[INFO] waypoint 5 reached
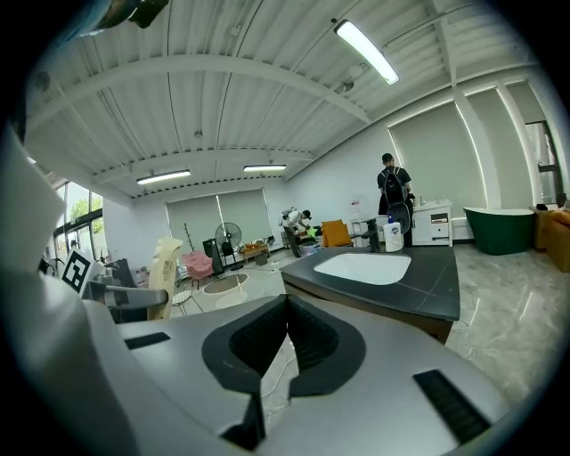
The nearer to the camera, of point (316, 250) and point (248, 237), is point (316, 250).
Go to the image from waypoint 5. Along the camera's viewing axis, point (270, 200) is 5.07 m out.
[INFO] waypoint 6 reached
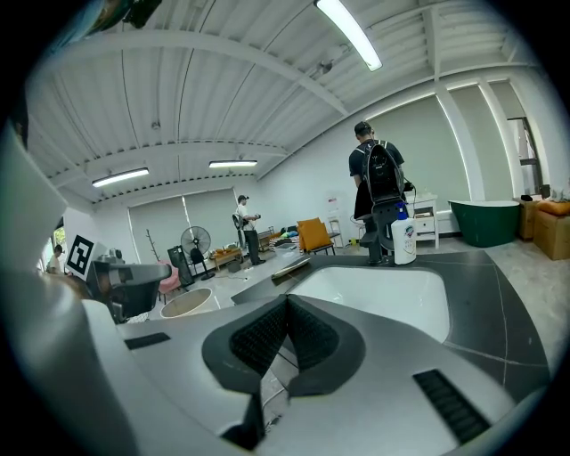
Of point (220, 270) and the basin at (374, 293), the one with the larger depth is point (220, 270).
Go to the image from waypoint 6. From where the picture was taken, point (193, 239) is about 3.33 m away.
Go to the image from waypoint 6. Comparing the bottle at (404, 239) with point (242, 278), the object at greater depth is point (242, 278).
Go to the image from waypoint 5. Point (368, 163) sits 2.63 m from the camera.
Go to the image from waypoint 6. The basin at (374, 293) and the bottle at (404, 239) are 0.20 m apart.
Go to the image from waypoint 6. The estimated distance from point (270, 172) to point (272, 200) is 0.96 m.
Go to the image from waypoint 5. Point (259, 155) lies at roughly 2.93 m from the camera.
